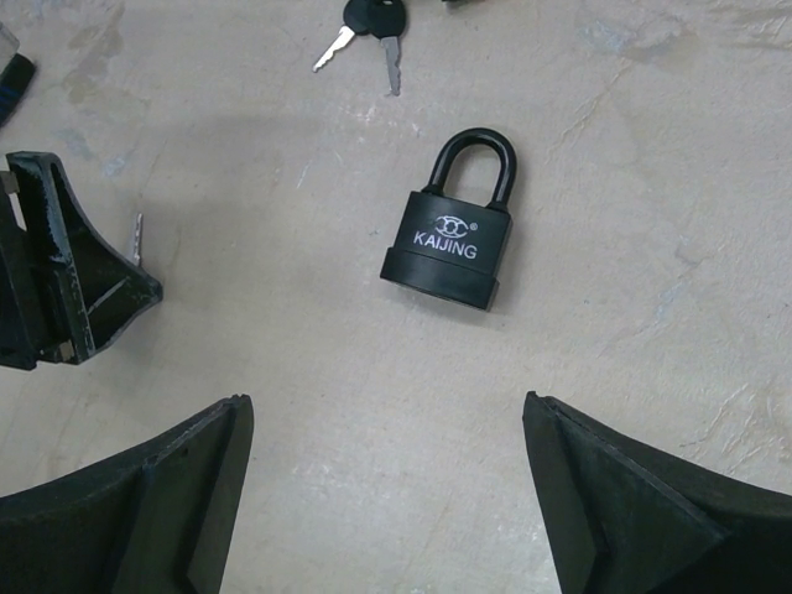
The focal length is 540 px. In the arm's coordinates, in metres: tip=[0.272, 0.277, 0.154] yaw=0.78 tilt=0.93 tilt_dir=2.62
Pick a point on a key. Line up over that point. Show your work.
Key: at (358, 27)
Going straight down, the gripper lands at: (478, 410)
Offset right in the picture ≈ -0.057 m
Offset up in the picture ≈ 0.213 m
Picture right, in the arm's axes = (cos(yaw), sin(yaw)) = (cos(0.78), sin(0.78)) = (0.711, 0.703)
Picture up, in the arm's axes = (-sin(yaw), cos(yaw)) = (-0.703, 0.711)
Move = offset right × picture right + offset up × picture up = -0.057 × (0.711, 0.703) + 0.213 × (-0.703, 0.711) = (-0.190, 0.111) m
Goal = tip + move = (0.272, 0.277) + (-0.190, 0.111) = (0.082, 0.388) m
Length of the move = √((-0.190)² + 0.111²) = 0.220 m
Already lined up (within 0.02 m)? 0.220 ≥ 0.02, so no
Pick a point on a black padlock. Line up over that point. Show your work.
Black padlock: at (446, 253)
Going straight down, the gripper lands at: (478, 410)
Offset right in the picture ≈ -0.007 m
Offset up in the picture ≈ 0.076 m
Picture right, in the arm's axes = (cos(yaw), sin(yaw)) = (cos(0.78), sin(0.78)) = (0.711, 0.703)
Picture up, in the arm's axes = (-sin(yaw), cos(yaw)) = (-0.703, 0.711)
Move = offset right × picture right + offset up × picture up = -0.007 × (0.711, 0.703) + 0.076 × (-0.703, 0.711) = (-0.058, 0.049) m
Goal = tip + move = (0.272, 0.277) + (-0.058, 0.049) = (0.214, 0.326) m
Length of the move = √((-0.058)² + 0.049²) = 0.076 m
Already lined up (within 0.02 m)? 0.076 ≥ 0.02, so no
